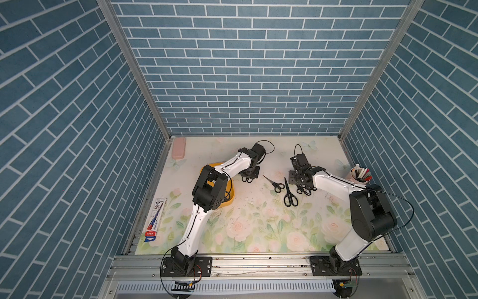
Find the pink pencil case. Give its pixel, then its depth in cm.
(178, 148), 113.6 cm
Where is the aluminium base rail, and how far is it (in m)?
(288, 277), 0.732 m
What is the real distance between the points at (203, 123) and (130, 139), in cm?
43.4
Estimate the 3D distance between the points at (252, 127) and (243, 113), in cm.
13.6
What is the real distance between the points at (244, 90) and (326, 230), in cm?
81.6
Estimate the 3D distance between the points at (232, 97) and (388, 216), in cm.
87.0
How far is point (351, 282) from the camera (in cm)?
72.0
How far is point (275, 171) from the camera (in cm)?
105.8
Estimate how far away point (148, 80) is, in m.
0.963
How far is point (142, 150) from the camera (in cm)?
98.4
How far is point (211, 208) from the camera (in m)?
0.593
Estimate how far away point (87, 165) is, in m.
0.636
